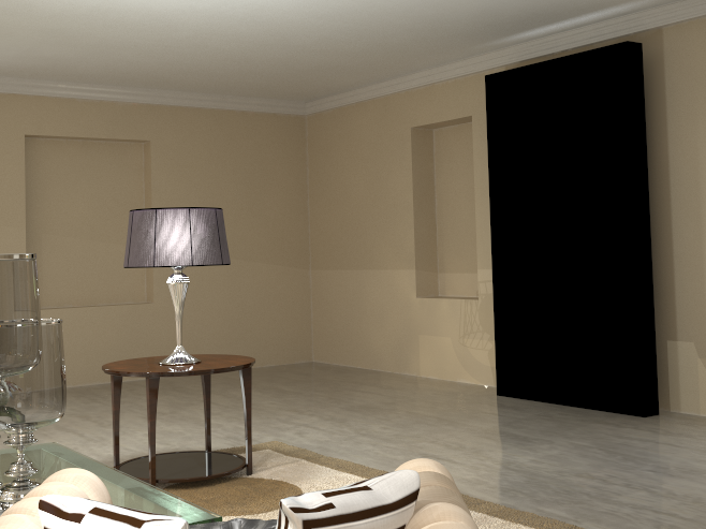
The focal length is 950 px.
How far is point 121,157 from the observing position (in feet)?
25.4

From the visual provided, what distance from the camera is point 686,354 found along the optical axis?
5.52 meters

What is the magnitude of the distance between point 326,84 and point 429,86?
0.95m

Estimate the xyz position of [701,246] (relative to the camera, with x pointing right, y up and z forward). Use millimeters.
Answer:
(1961, 106, 5404)

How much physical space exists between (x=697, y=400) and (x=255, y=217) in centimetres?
417

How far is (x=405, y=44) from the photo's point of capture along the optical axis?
633 centimetres

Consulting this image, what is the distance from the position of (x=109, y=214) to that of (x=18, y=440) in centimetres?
535

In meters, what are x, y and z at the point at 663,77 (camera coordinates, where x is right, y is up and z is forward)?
(1.82, 1.09, 5.55)

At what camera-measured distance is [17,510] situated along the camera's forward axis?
1.66 metres

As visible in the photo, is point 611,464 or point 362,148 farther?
point 362,148

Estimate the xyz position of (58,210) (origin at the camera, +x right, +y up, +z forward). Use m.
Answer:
(-2.33, 0.42, 7.44)

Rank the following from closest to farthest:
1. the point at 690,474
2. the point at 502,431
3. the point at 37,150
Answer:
the point at 690,474 < the point at 502,431 < the point at 37,150

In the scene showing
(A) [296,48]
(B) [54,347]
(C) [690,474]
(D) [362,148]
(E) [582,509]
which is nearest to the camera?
(B) [54,347]

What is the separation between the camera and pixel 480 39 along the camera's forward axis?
246 inches

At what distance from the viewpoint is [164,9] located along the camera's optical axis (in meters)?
5.23

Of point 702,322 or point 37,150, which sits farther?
point 37,150

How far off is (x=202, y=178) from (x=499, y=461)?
173 inches

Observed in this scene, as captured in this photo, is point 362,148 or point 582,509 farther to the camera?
point 362,148

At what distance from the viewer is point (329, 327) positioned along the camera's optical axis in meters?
8.43

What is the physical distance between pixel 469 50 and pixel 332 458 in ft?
10.9

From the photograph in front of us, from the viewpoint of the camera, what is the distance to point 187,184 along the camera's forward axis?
7.94 meters

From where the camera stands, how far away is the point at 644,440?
15.8ft

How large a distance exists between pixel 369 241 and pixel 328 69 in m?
1.56
